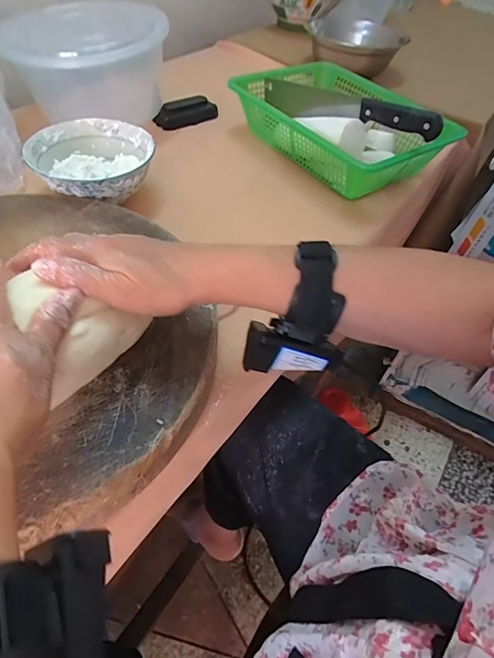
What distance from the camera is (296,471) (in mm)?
425

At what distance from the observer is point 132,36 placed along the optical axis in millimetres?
581

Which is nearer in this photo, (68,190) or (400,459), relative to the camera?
(68,190)

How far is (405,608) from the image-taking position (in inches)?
9.89

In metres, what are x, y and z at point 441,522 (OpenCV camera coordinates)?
(0.193, 0.192, 0.395)

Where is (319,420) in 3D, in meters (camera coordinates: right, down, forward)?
(0.083, 0.106, 0.457)

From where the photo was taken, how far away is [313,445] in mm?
432

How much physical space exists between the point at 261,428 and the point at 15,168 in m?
0.44

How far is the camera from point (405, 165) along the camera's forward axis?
53.2 cm

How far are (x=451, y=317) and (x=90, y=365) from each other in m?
0.24

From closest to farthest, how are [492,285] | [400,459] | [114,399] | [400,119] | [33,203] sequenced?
[492,285], [114,399], [33,203], [400,119], [400,459]

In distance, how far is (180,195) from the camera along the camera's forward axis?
1.950ft

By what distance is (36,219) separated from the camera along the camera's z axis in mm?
416

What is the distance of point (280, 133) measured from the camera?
1.957 feet

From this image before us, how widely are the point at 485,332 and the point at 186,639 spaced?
0.86m

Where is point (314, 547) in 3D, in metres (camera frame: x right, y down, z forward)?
(0.067, 0.217, 0.396)

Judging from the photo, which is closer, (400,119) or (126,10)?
(400,119)

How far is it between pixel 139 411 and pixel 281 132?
0.48 m

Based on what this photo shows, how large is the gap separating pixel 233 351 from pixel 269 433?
123 millimetres

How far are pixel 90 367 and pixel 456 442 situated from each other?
3.665 feet

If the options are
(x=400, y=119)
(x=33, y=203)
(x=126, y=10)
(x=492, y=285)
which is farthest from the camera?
(x=126, y=10)

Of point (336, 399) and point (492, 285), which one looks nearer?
point (492, 285)

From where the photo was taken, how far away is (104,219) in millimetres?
427
